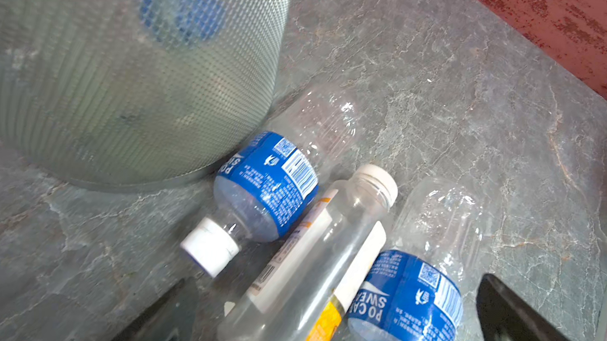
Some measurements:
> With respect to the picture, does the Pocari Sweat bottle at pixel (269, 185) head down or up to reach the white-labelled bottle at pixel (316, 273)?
down
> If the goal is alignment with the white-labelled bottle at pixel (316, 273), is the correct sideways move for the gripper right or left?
left
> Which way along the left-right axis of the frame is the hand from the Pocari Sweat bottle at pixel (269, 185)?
right
